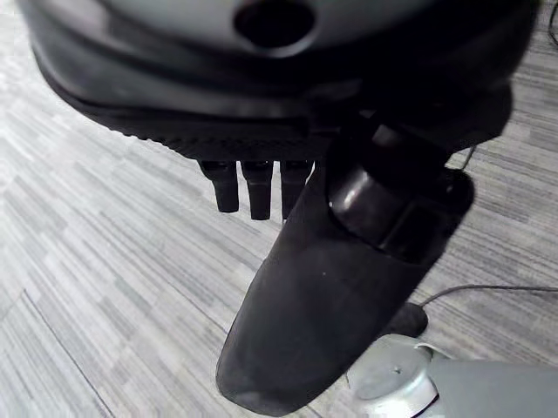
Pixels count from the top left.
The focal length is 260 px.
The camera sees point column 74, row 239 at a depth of 95 centimeters.
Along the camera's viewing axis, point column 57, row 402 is 76 centimeters out.
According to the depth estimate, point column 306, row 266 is 7 centimeters from the camera.
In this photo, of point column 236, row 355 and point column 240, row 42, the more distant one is point column 236, row 355.
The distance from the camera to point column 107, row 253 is 88 centimeters.
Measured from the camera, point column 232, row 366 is 10 centimeters away.
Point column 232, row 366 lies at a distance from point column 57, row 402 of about 105 centimeters.
